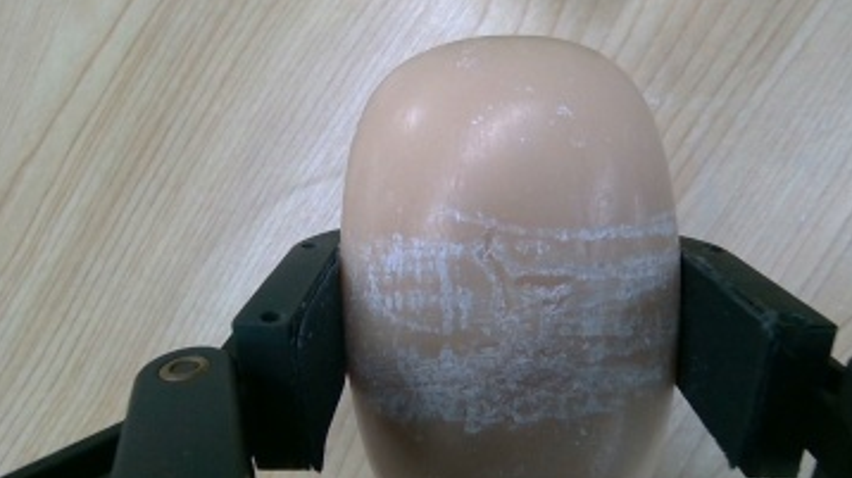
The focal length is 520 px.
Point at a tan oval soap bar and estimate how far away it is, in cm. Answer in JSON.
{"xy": [510, 250], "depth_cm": 6.7}
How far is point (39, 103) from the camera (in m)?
0.147
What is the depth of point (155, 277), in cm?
15.3
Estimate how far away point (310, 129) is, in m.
0.144
